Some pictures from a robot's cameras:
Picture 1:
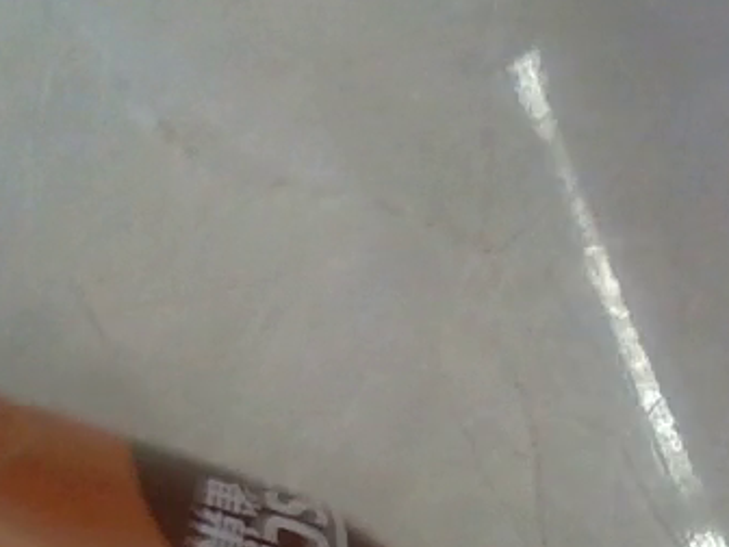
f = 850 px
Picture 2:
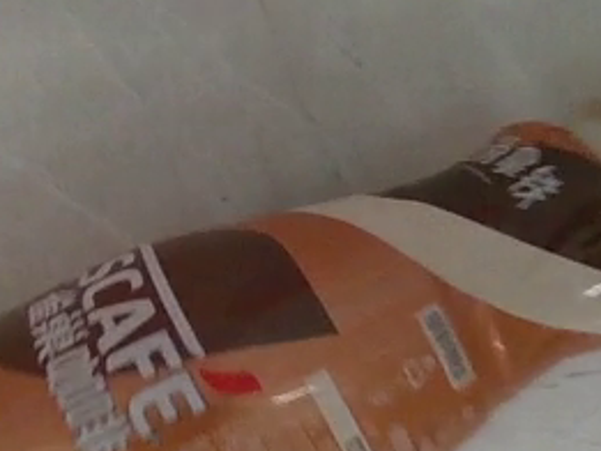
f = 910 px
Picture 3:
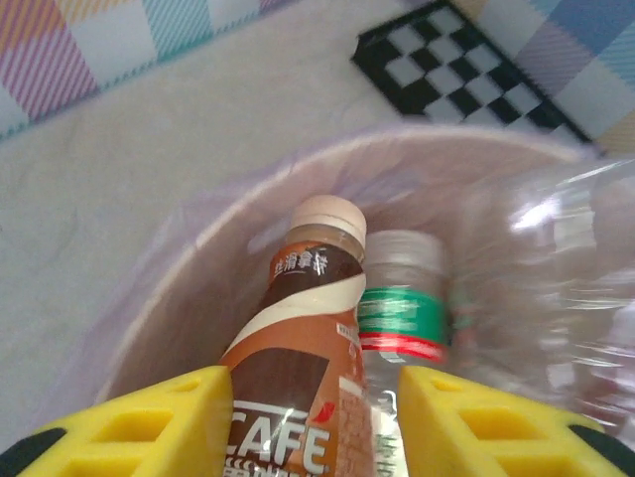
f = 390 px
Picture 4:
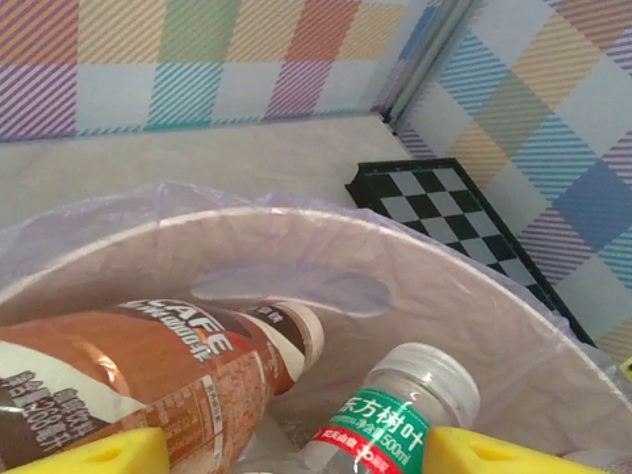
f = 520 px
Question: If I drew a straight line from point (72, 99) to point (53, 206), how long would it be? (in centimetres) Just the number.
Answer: 13.3

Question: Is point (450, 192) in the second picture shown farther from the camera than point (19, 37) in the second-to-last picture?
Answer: No

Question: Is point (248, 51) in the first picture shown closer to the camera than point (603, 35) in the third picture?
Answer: Yes

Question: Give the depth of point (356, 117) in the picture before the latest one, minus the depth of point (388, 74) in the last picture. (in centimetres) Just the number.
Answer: -30.5

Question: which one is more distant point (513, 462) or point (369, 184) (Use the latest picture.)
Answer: point (369, 184)

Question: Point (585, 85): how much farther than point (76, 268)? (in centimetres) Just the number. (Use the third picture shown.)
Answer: 16.5

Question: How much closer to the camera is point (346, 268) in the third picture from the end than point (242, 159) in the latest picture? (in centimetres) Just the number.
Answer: 52.9

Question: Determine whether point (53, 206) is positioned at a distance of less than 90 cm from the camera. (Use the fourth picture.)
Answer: Yes

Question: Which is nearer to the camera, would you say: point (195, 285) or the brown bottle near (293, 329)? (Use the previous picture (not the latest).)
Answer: brown bottle near (293, 329)

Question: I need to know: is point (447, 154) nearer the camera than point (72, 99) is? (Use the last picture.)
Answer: No

